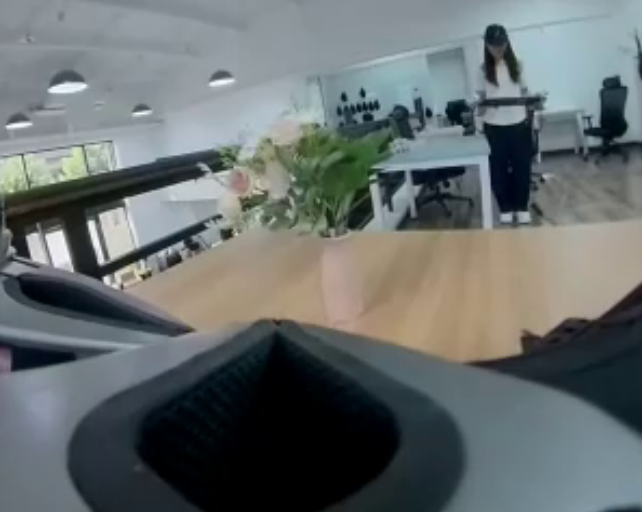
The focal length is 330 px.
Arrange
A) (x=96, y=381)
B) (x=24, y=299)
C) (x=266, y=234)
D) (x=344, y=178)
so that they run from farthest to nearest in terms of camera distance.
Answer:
1. (x=266, y=234)
2. (x=344, y=178)
3. (x=24, y=299)
4. (x=96, y=381)

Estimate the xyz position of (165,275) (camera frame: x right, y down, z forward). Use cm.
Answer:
(-36.9, 5.9, 74.5)

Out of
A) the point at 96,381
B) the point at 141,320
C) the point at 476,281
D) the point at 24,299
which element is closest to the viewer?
the point at 96,381

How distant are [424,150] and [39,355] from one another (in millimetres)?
2564

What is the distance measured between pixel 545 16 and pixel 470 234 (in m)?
5.506

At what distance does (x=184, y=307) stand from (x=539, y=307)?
1.864 feet

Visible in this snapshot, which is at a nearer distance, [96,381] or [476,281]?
[96,381]

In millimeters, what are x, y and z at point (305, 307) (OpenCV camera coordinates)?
(-24, 85, 548)

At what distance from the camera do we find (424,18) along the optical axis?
442.7cm

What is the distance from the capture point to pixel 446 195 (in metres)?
3.392

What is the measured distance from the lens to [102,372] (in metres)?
0.066

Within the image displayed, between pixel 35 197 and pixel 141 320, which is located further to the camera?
pixel 35 197

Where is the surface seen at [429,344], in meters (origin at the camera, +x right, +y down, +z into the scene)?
(0.134, 0.113, 0.417)

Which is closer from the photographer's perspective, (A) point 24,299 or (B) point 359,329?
(A) point 24,299

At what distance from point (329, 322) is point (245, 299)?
18.5 centimetres

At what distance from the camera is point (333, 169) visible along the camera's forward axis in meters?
0.404

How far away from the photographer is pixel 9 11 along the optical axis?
2.239 m

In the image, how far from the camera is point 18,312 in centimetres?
9.4

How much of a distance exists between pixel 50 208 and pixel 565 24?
20.243 ft

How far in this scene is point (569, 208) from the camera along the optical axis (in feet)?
8.979

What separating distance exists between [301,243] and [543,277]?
1.760 ft

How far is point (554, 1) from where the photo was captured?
3.456 metres

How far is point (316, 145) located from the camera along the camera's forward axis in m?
0.374
